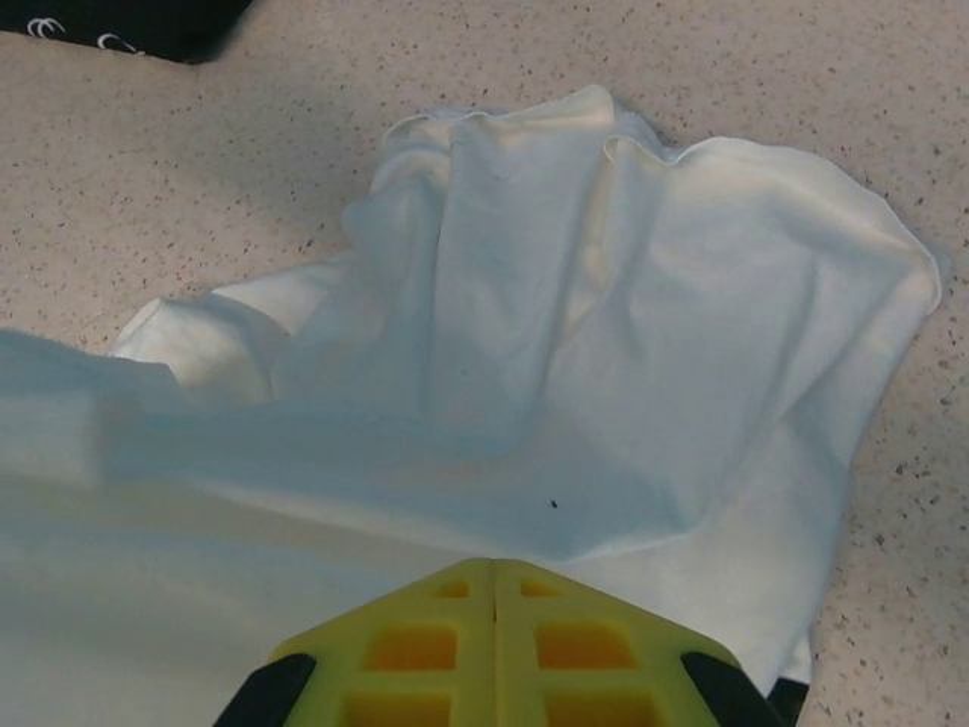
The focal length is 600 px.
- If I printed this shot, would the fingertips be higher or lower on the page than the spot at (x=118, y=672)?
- higher
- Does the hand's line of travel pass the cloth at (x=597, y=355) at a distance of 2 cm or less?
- nope
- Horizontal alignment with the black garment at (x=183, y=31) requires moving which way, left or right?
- left
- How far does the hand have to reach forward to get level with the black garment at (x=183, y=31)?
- approx. 38.6 cm
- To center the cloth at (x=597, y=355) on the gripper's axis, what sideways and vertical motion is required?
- right: 4.4 cm; down: 3.2 cm
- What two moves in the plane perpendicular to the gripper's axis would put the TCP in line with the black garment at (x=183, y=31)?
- left: 20.7 cm; up: 10.2 cm
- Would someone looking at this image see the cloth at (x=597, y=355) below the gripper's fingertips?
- nope
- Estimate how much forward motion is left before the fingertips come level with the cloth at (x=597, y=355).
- approx. 15.8 cm
